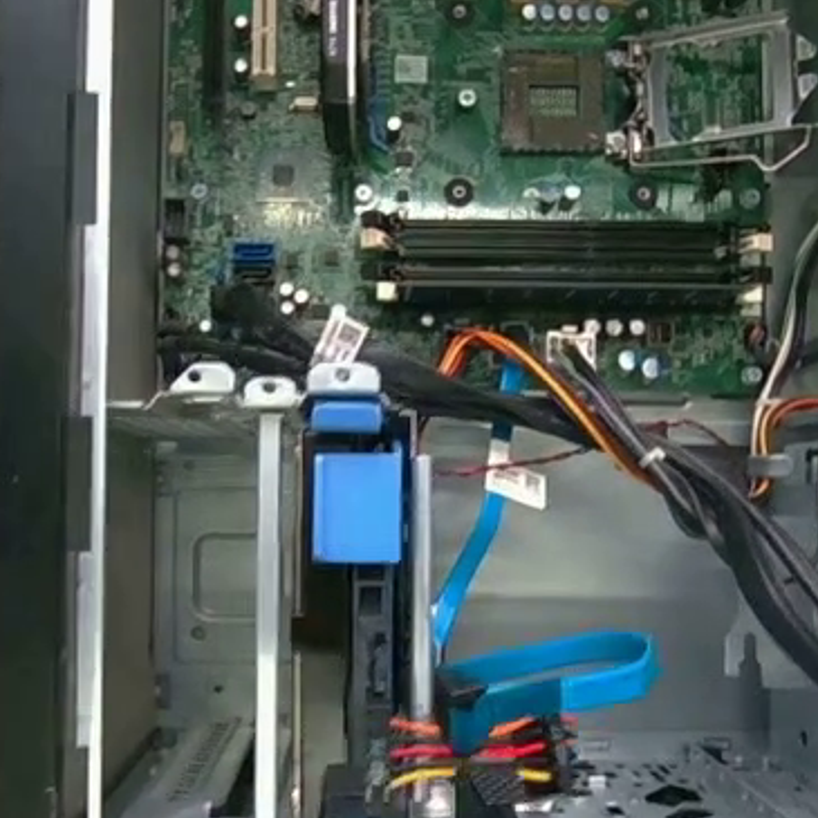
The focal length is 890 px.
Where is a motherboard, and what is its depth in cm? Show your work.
Position in the image: (404, 140)
Opposite edges: (166, 155), (756, 155)
Size in the image = 756 - 166 = 590 px
True size: about 23.6 cm
Depth = focal length * true size / size in the image = 890 * 23.6 / 590 = 35.6 cm
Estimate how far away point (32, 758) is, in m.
0.20
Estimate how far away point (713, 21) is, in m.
0.36
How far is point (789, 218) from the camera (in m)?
0.37
